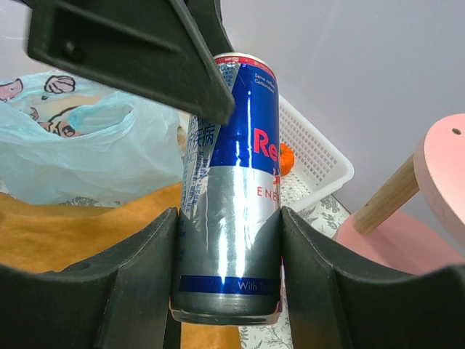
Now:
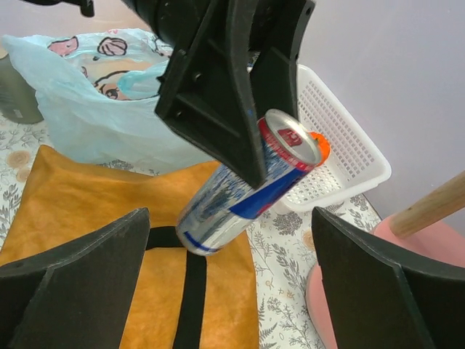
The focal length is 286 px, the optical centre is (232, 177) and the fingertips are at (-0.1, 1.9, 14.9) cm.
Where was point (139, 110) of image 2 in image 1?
[85, 145]
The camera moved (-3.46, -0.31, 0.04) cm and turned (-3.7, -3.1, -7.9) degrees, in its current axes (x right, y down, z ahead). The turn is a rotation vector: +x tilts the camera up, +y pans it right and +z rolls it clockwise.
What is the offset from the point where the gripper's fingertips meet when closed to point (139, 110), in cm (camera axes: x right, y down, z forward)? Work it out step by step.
In image 1: (85, 145)
Lens distortion: small
With the camera's turn undone = (85, 145) rotated by (3.7, 3.1, 7.9) degrees = (109, 109)
Shift in x = 109 − 139 = -30 px
Pixels from centre = 109 − 232 = -123 px
Depth = (focal length × move right − pixels from centre × move ahead) / shift = (286 × (-3.46) − (-123) × 0.04) / (-30) = (-989.56 − (-4.92)) / (-30) = -984.64 / (-30) = 32.8 cm
Right of the camera ≈ -10.8 cm
Down from the camera ≈ -7.8 cm
Offset = (right, down, depth) − fingertips = (-10.8, -7.8, 32.8) − (-0.1, 1.9, 14.9) = (-10.7, -9.7, 17.9) cm
If I closed now, would that point be between the fingertips? no
